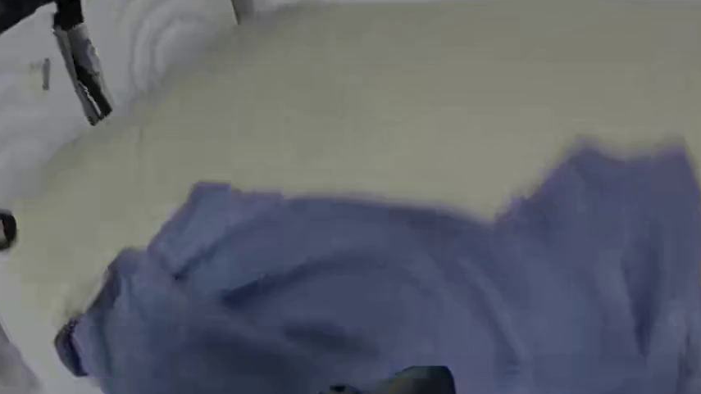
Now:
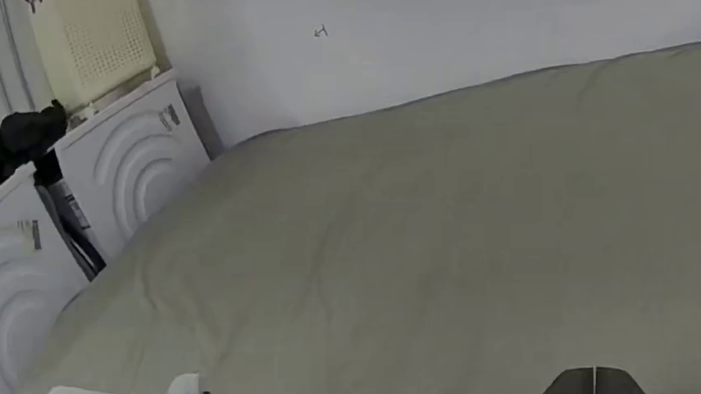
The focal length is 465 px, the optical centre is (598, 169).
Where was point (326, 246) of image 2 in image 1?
[323, 128]
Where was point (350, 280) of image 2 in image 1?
[338, 168]
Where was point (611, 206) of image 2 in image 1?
[632, 143]
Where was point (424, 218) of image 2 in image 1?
[430, 116]
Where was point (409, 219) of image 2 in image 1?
[415, 114]
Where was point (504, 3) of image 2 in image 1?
out of view
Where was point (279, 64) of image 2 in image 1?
out of view
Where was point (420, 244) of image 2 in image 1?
[419, 143]
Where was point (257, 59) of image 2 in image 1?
out of view
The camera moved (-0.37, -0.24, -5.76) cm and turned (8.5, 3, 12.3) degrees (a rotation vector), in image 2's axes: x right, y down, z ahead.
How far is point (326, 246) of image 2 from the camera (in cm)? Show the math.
Match in image 1: (323, 128)
Lens distortion: too large to triangulate
Depth by eye: about 60.8 cm
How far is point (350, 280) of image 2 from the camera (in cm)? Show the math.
Match in image 1: (338, 168)
Lens distortion: too large to triangulate
Depth by eye: about 53.1 cm
